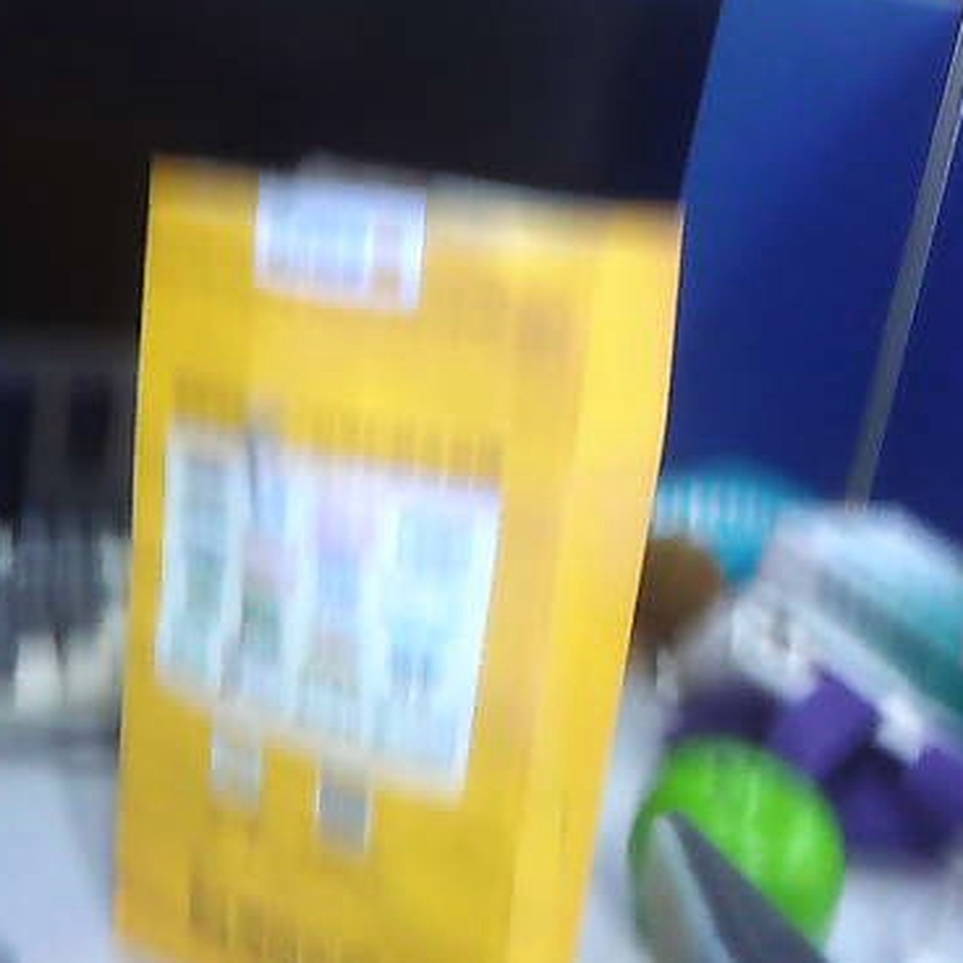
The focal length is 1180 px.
### The yellow paper bag at column 393, row 590 sits on which side of the fingers, left or right?
Looks like right.

### What distance along the pointing axis separates the jaws from the yellow paper bag at column 393, row 590 (centimeters)? Roughly is fine.
21 cm ahead.

